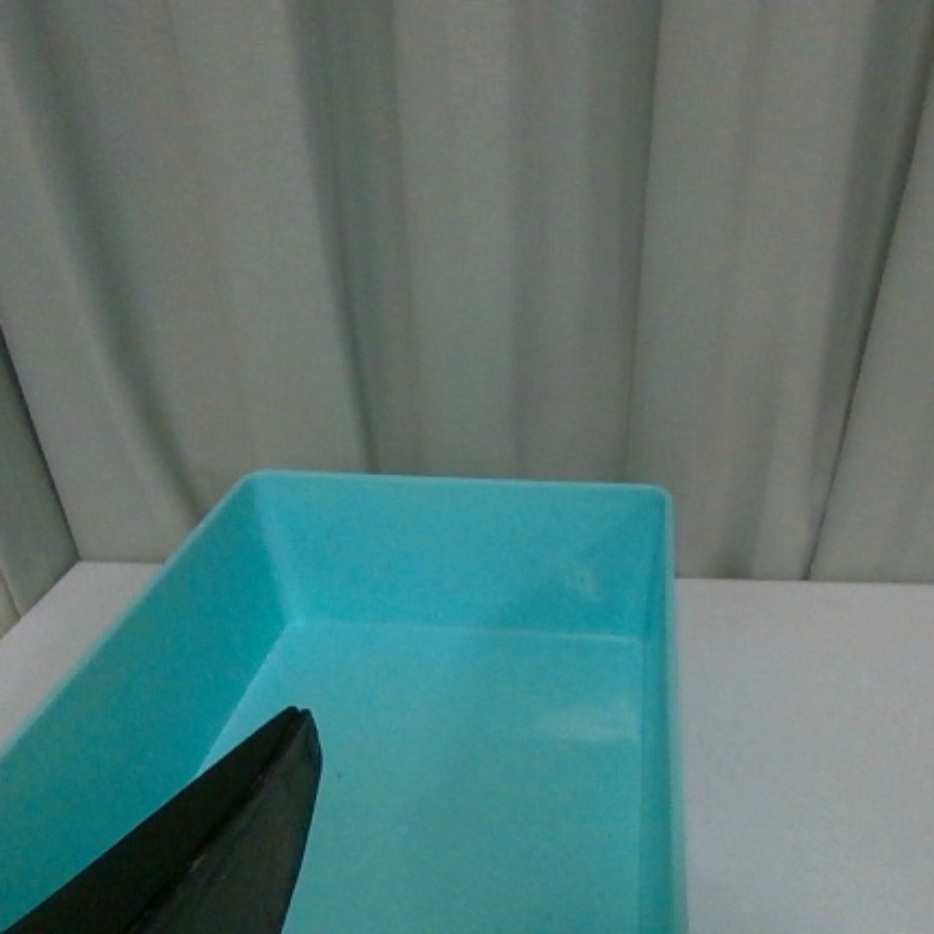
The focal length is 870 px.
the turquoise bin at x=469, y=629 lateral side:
left
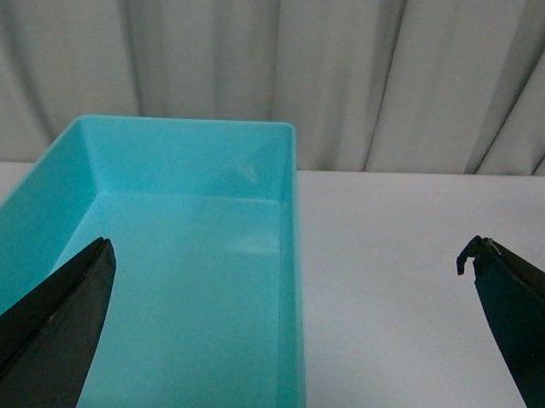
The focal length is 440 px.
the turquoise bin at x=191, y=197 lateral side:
left
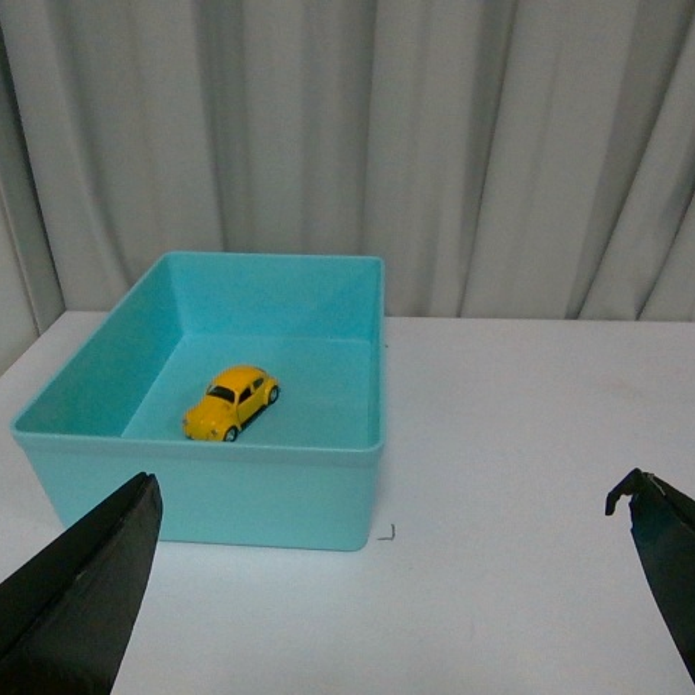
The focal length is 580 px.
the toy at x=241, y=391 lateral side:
left
